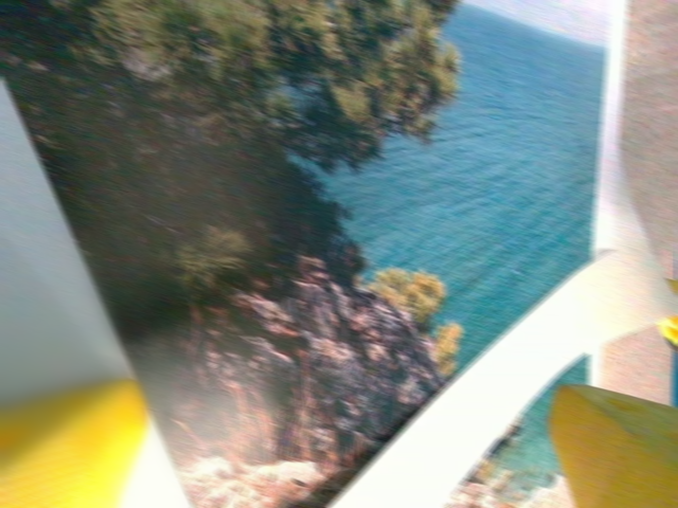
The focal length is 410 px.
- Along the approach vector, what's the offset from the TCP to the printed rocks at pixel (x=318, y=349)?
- 3.2 cm along the approach axis.
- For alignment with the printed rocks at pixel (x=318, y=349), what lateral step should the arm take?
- 0.8 cm left, approximately.
